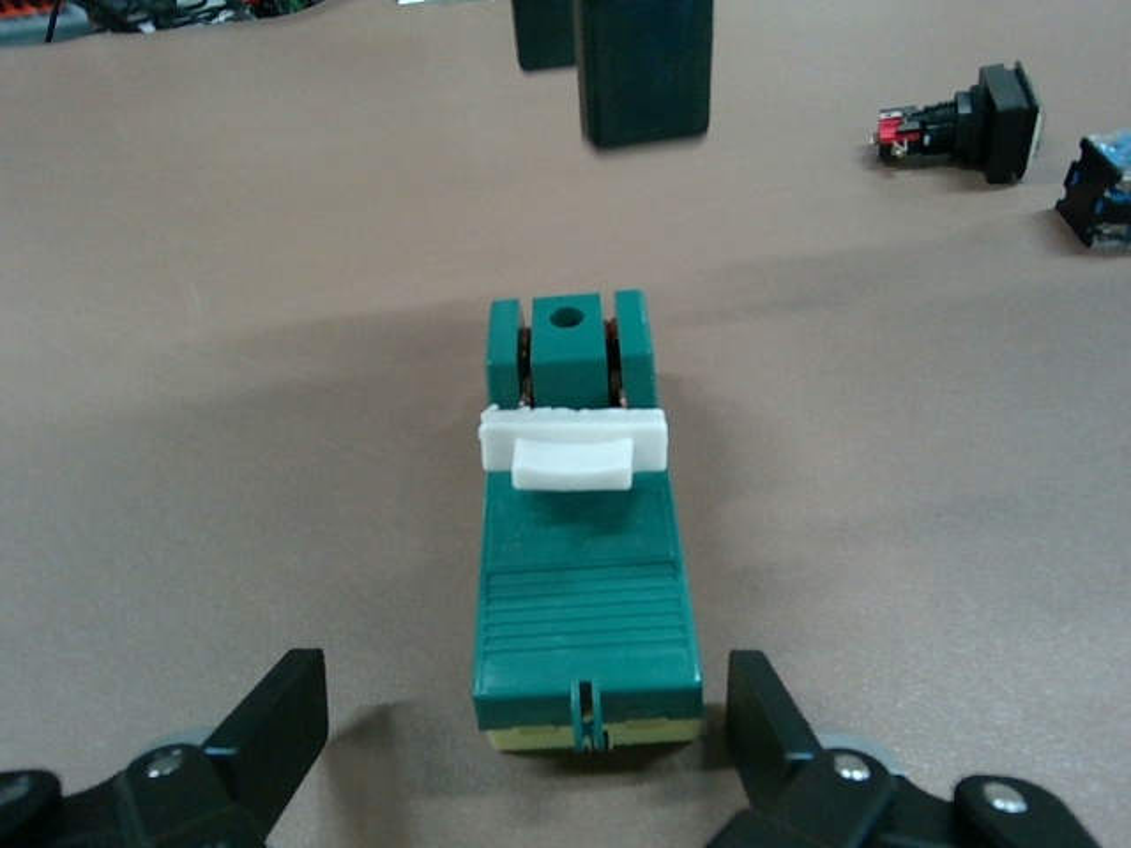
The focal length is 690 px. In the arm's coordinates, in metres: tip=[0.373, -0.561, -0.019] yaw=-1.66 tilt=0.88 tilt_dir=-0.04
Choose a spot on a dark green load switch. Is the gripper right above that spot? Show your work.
Dark green load switch: pixel (578, 582)
Going straight down, the gripper lands at: (528, 690)
Gap right in the picture ≈ 0.016 m
Gap up in the picture ≈ 0.005 m
Picture right, in the arm's axes = (cos(yaw), sin(yaw)) = (cos(-1.66), sin(-1.66)) = (-0.089, -0.996)
Picture up, in the arm's axes = (-sin(yaw), cos(yaw)) = (0.996, -0.089)
Move = gap right × picture right + gap up × picture up = 0.016 × (-0.089, -0.996) + 0.005 × (0.996, -0.089) = (0.004, -0.016) m
Target = tip + move = (0.373, -0.561) + (0.004, -0.016) = (0.377, -0.577) m
Length of the move = √(0.004² + (-0.016)²) = 0.016 m
Lined up (within 0.02 m)? 0.016 < 0.02, so yes
